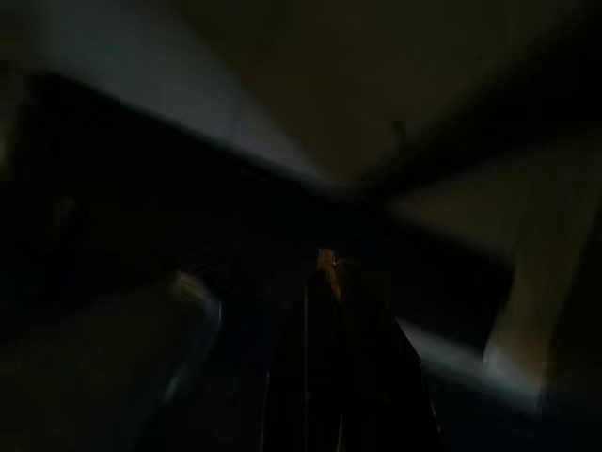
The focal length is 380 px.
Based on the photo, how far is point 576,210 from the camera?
758 millimetres

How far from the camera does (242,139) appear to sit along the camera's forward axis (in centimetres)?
68.4

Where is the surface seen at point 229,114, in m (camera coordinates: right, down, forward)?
(-0.129, -0.191, 0.696)

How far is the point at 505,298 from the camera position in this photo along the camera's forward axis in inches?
27.48

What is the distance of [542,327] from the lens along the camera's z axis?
2.293ft

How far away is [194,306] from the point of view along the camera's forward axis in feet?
0.971

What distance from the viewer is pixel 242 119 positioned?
0.695 metres

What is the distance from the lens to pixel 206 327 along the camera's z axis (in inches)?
11.53

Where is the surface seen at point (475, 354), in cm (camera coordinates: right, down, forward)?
(31.1, 24.2, 67.0)

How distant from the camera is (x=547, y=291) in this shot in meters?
0.715

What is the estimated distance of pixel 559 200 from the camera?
2.484 feet

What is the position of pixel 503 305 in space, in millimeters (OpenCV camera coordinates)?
(375, 161, 695)
